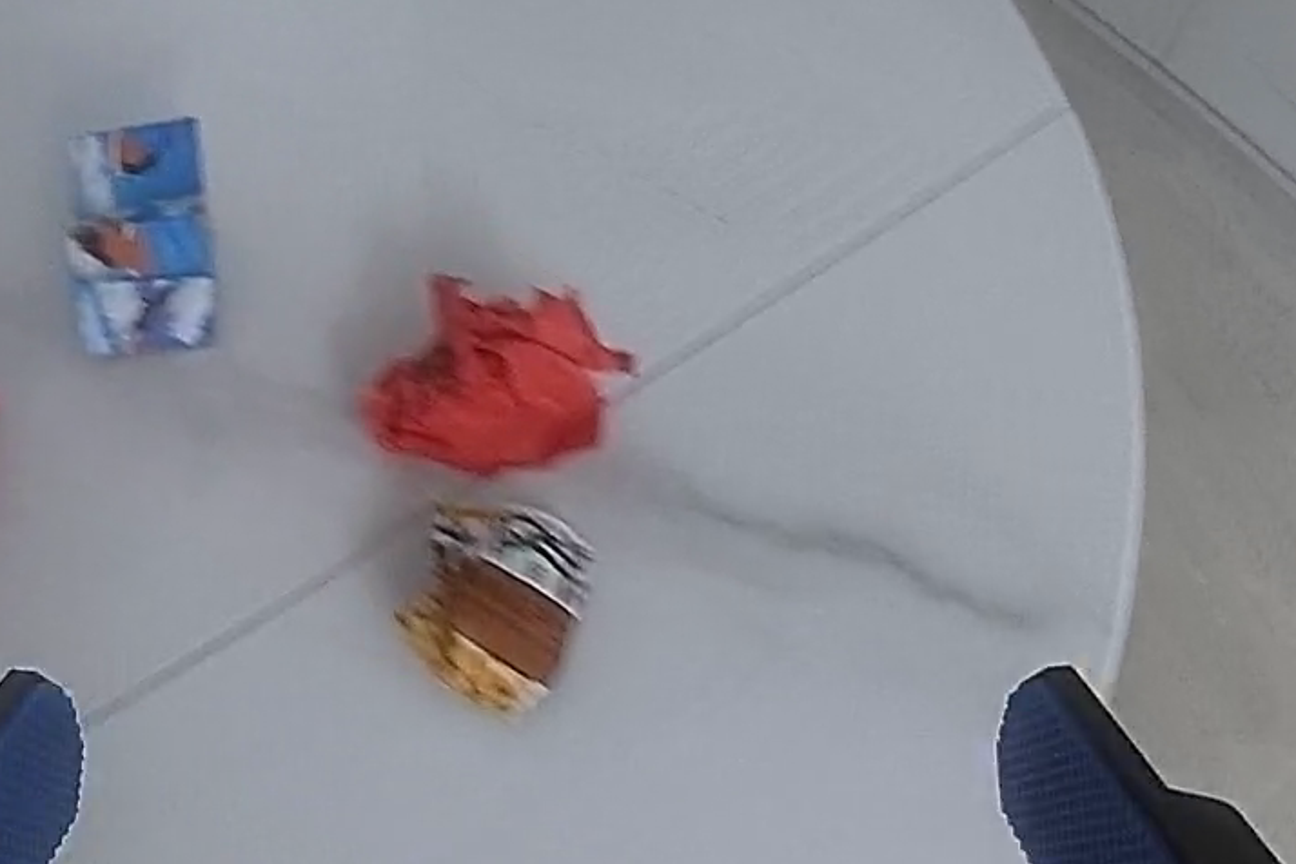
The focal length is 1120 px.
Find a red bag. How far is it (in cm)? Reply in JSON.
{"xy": [503, 389], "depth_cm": 35.7}
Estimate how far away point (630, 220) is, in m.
0.441
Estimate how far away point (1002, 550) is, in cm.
36.8
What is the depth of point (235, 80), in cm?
47.0
